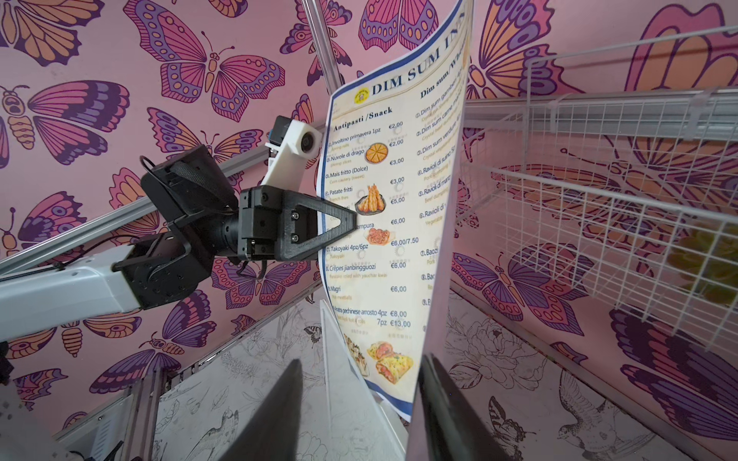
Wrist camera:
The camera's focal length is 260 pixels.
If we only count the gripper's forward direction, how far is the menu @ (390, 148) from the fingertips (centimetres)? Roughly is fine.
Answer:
18 centimetres.
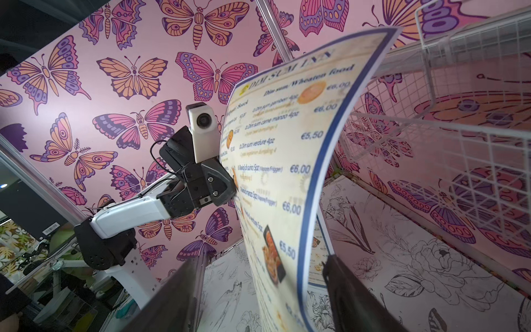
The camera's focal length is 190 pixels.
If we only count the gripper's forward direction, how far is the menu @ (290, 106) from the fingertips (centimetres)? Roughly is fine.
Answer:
4 centimetres.
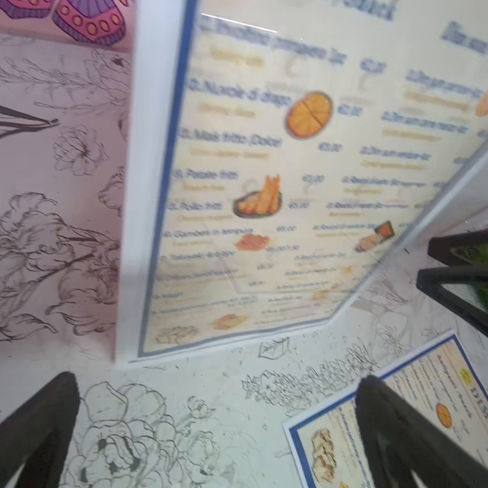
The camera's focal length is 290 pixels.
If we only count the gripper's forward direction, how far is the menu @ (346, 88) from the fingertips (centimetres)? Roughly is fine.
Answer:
7 centimetres.
